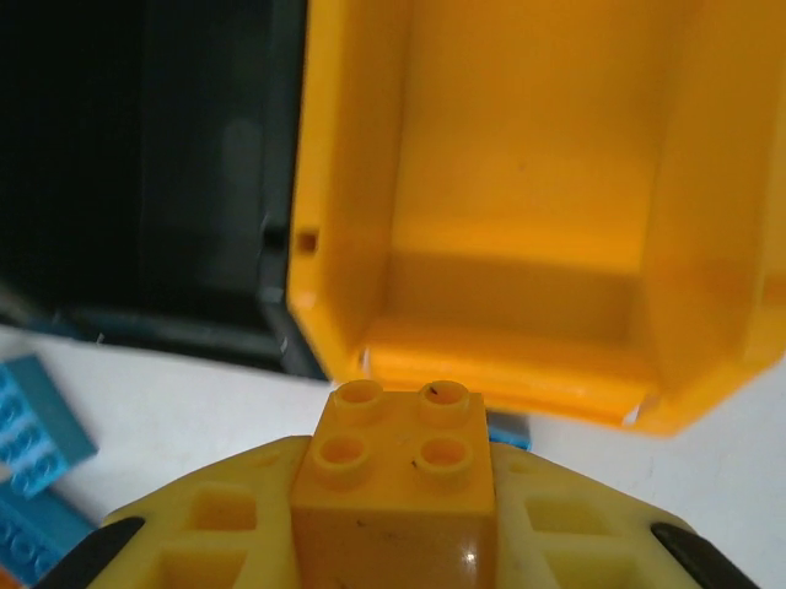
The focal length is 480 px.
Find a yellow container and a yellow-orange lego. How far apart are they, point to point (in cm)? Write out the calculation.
Yellow container: at (538, 209), depth: about 18.8 cm
Yellow-orange lego: at (394, 481), depth: about 6.9 cm
Gap across the image: about 8.3 cm
Depth gap = 18.8 - 6.9 = 11.9 cm
Distance = sqrt(gap across the image^2 + depth gap^2) = sqrt(8.3^2 + 11.9^2) = 14.5 cm
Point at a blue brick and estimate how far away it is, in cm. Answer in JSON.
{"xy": [44, 442], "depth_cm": 23.5}
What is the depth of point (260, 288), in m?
0.14
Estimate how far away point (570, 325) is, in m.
0.19
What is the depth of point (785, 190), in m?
0.11
